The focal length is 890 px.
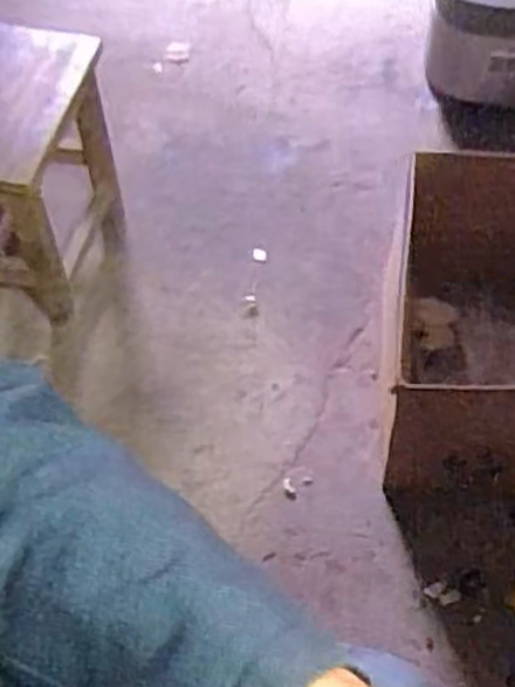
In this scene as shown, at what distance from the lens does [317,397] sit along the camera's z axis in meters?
1.25

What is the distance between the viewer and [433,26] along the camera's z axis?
143.1 centimetres

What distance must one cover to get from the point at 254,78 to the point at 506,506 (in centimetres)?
85.8

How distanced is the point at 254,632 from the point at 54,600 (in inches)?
3.16

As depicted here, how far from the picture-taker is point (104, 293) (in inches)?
53.22

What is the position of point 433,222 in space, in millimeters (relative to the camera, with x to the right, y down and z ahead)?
(236, -159, 1204)

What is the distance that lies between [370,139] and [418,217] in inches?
14.14

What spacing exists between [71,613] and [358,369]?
3.255 ft

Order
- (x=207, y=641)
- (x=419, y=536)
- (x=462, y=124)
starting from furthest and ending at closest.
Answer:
(x=462, y=124) → (x=419, y=536) → (x=207, y=641)

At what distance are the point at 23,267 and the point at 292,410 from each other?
1.321 ft

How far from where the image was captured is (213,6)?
1.65 meters

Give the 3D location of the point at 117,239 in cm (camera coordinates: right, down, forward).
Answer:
(-20.3, -14.9, 137.1)

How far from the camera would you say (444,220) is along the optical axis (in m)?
1.20

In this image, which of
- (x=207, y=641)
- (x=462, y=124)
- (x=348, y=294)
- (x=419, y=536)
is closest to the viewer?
(x=207, y=641)

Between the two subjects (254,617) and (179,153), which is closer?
(254,617)

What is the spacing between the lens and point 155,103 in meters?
1.57

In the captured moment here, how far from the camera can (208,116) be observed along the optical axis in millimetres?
1575

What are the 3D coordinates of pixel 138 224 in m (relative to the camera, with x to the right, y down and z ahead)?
(-0.177, -0.176, 1.409)

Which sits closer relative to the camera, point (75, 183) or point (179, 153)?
point (75, 183)

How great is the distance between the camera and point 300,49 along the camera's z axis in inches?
64.08

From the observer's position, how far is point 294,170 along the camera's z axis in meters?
1.56

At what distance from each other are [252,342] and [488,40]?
0.57 meters
